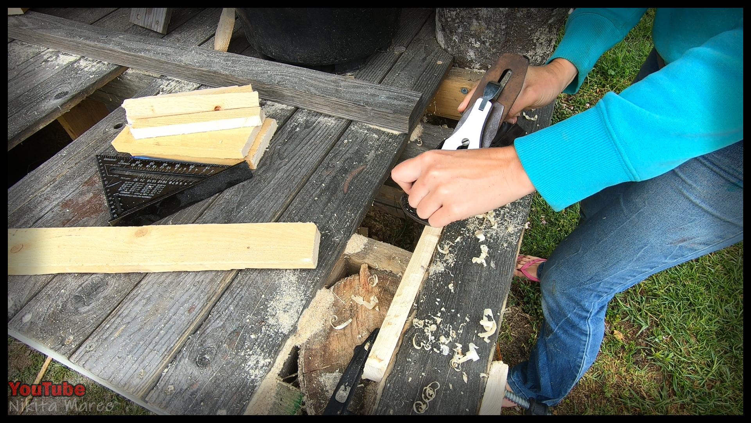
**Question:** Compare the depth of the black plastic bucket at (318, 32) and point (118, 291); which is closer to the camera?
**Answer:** Point (118, 291), by the look of it.

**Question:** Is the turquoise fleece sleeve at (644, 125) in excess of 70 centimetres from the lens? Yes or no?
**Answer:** no

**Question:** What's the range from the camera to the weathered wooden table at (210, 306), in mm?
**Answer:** Close to 598 millimetres.

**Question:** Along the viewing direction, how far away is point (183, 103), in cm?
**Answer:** Somewhere near 72.1 centimetres.

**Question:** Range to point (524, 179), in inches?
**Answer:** About 20.3 inches from the camera.

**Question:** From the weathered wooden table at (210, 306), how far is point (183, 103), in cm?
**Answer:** I get 31.6 centimetres.

